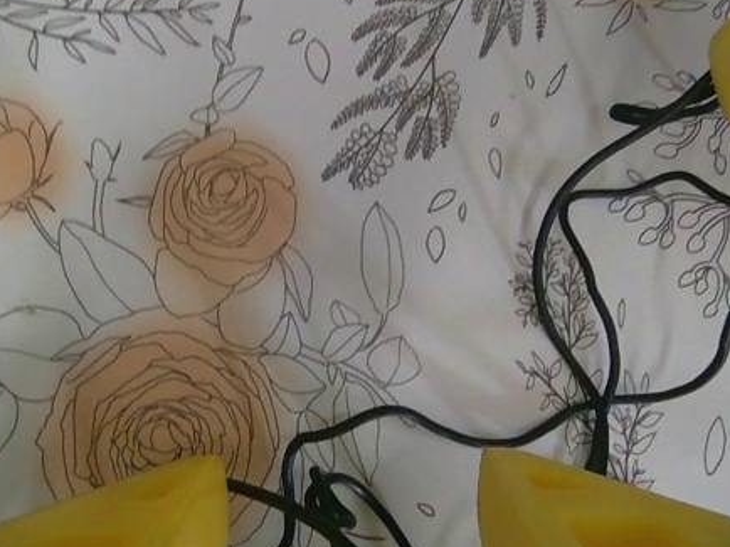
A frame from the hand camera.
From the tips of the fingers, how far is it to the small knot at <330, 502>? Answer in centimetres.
That's about 2 centimetres.
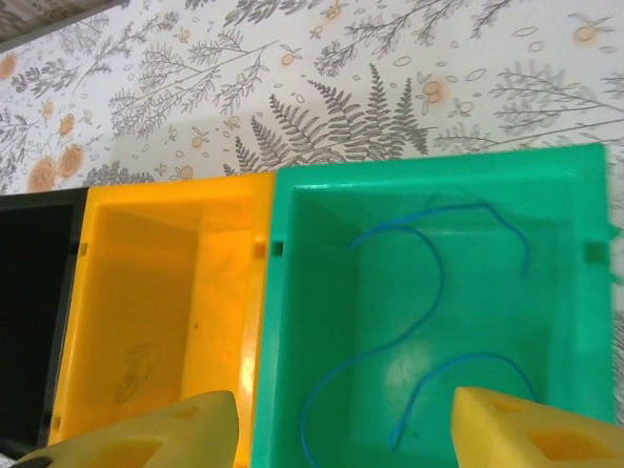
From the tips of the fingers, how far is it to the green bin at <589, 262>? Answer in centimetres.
That's about 9 centimetres.
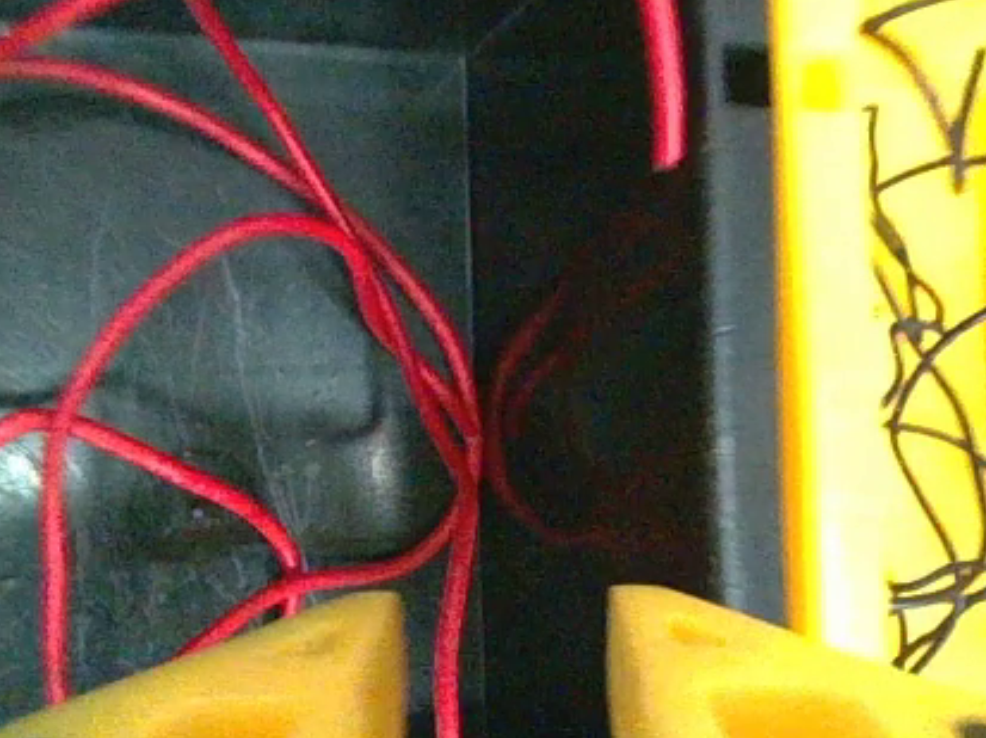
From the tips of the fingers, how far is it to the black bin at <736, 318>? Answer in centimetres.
That's about 4 centimetres.
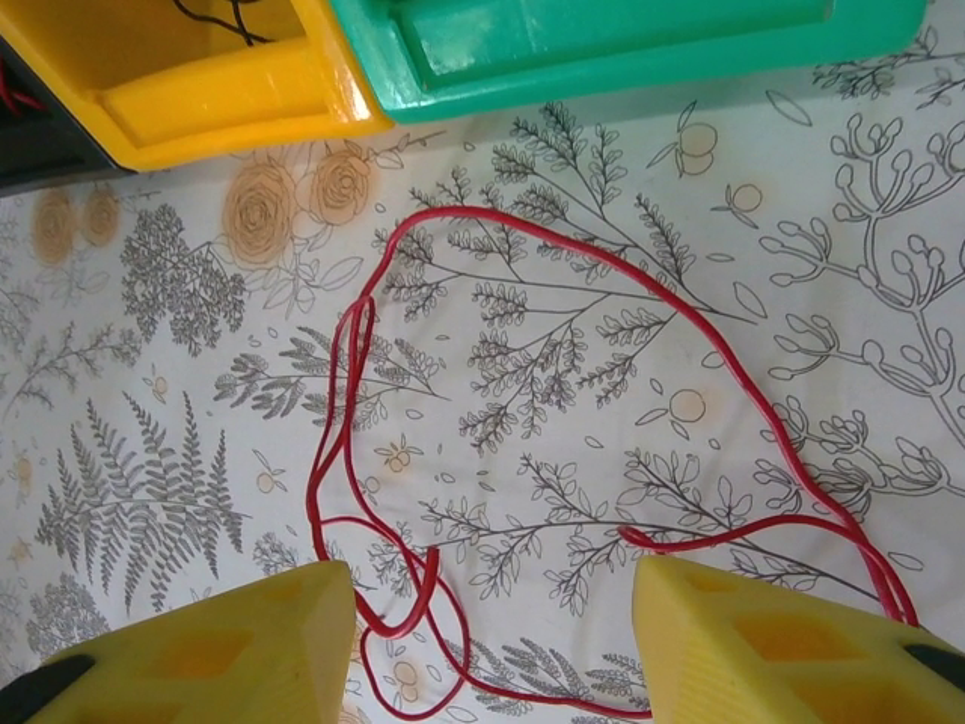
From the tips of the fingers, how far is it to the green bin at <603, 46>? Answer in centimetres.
That's about 11 centimetres.
